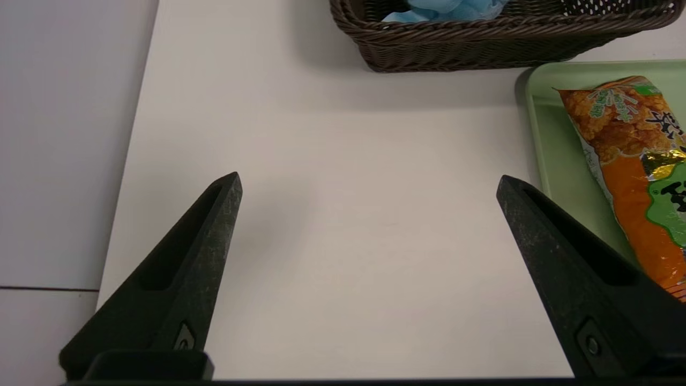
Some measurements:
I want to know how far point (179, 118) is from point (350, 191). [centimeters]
20.9 centimeters
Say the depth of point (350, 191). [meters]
0.348 meters
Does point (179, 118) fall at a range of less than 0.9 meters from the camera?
Yes
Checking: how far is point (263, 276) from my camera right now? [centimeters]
32.5 centimeters
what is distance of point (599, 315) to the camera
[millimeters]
74 millimeters
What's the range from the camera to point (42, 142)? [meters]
0.277 meters
